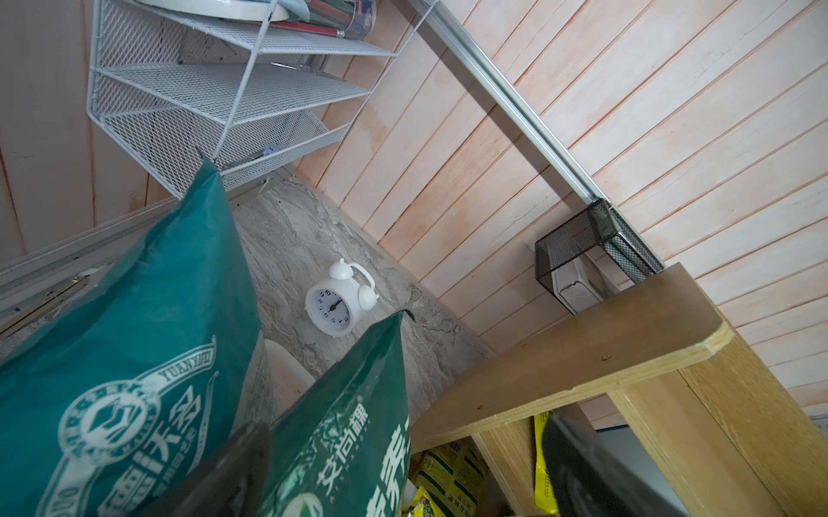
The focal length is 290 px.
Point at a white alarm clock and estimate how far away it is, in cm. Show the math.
Pixel: (337, 300)
Opposite edges: (322, 280), (361, 316)
Apparent span = sqrt((361 - 322)^2 + (316 - 280)^2) = 53 px
Actual span ≈ 7.4 cm
Distance from the camera = focal length * actual span / apparent span = 290 * 7.4 / 53 = 40.5 cm
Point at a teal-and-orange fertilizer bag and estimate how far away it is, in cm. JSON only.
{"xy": [130, 386], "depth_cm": 9.9}
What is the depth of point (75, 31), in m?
0.236
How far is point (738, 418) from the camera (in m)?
0.367
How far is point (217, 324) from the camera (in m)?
0.132
